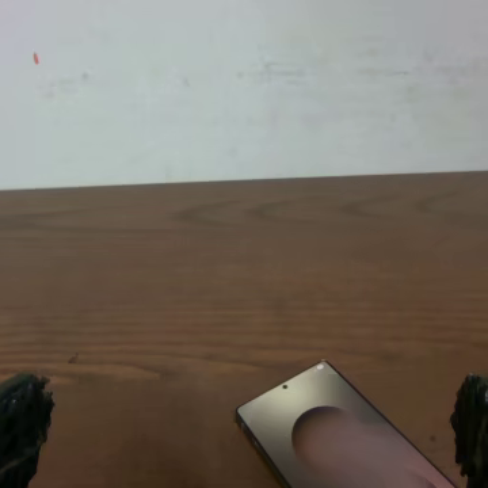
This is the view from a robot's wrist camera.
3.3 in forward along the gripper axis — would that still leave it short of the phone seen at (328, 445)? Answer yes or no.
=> Yes.
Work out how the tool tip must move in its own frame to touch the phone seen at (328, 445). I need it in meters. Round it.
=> 0.04 m to the right, 0.15 m down and 0.11 m forward.
